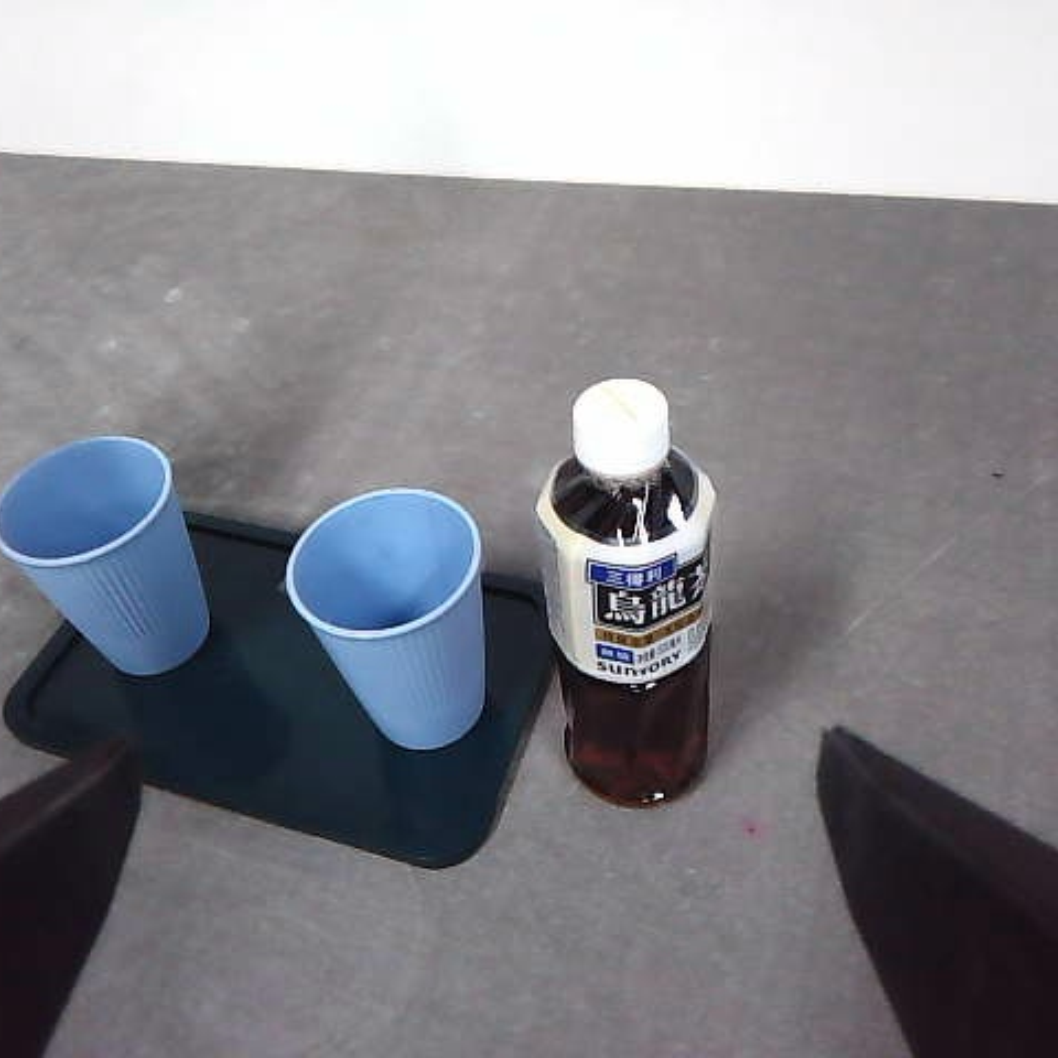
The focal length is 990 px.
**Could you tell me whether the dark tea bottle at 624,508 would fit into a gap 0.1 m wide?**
Yep.

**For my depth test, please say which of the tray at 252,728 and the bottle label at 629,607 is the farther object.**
The tray.

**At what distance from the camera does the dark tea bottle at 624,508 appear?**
About 0.32 m.

